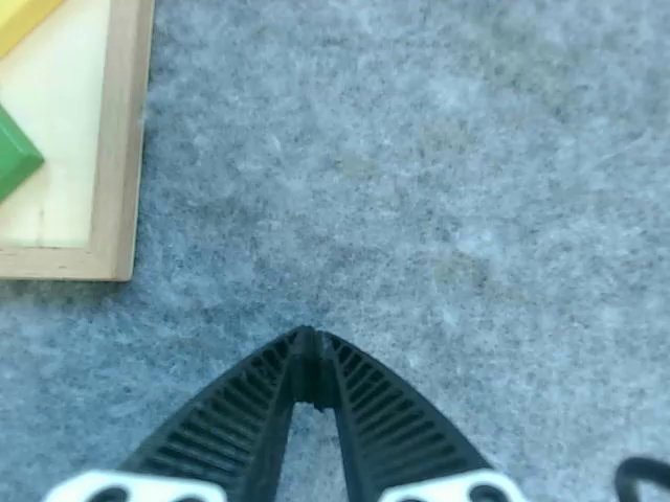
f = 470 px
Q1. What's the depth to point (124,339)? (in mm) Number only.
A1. 139

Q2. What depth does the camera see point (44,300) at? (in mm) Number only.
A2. 143

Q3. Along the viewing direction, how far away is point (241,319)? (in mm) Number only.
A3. 136

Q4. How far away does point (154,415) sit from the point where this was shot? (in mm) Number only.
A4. 136

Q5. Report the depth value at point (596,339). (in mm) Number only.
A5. 127

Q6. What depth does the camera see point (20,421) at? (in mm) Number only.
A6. 139

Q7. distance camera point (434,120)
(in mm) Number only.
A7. 138

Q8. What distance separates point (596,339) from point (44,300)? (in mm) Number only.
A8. 159

